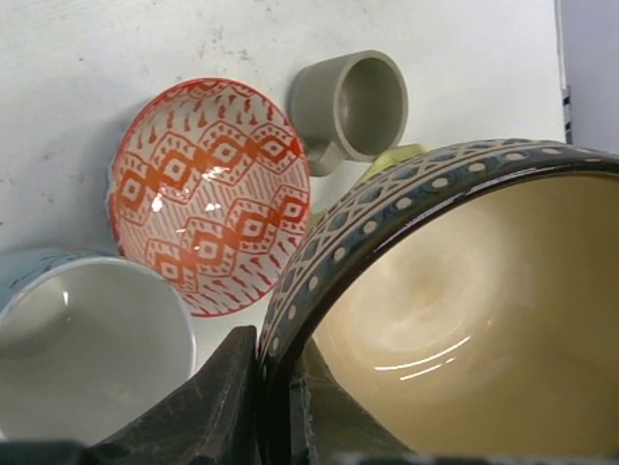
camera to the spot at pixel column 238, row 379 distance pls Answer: approximately 0.104 m
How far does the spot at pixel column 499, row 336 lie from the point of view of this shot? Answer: approximately 0.174 m
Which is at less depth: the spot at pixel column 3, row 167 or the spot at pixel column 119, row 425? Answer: the spot at pixel column 119, row 425
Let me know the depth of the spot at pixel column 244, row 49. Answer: approximately 0.360 m
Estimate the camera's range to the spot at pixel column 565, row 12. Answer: approximately 0.673 m
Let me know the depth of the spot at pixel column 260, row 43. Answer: approximately 0.368 m
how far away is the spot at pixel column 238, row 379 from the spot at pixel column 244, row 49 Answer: approximately 0.291 m
